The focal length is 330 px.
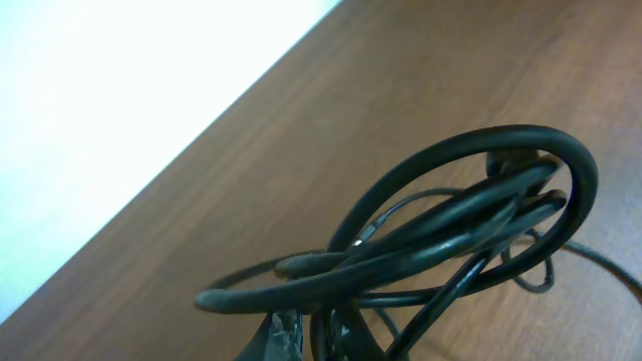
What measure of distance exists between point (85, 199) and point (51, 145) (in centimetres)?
9.1

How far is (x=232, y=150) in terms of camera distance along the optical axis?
1.718ft

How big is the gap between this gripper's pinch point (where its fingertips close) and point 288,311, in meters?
0.02

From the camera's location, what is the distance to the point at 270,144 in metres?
0.51

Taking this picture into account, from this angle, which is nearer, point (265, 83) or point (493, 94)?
point (493, 94)

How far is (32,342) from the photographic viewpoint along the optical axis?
1.386 ft

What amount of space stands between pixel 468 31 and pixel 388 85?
0.535ft

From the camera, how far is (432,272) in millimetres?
327

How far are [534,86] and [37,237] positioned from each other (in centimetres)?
69.9

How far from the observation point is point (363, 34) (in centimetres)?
60.3

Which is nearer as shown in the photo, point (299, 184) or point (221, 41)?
point (299, 184)

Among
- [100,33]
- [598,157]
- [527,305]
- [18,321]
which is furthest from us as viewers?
[18,321]

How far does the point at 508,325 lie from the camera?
0.916ft

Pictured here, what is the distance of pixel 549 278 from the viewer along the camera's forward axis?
0.953ft

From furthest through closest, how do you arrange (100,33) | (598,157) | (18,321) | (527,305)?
1. (18,321)
2. (100,33)
3. (598,157)
4. (527,305)

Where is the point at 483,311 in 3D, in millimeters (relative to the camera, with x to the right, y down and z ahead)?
(145, 117, 291)

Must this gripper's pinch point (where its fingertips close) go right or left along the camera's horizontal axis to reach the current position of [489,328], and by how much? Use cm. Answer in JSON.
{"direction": "right", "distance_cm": 14.7}

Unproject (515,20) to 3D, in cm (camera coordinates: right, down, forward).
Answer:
(30.0, -25.0, 50.1)

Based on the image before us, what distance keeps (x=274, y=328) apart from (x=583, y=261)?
0.34 m

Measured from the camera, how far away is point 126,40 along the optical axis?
438mm

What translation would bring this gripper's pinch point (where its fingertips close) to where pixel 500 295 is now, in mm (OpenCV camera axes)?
(163, 70, 198)

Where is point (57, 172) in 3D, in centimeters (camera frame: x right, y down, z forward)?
(-35.8, -1.1, 43.6)

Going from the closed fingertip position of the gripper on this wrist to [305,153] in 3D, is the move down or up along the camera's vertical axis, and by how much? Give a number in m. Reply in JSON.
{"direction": "up", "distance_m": 0.073}

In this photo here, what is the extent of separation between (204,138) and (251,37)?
0.20 metres

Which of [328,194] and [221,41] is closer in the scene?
[328,194]

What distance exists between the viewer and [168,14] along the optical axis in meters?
0.46

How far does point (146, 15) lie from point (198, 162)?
22.0cm
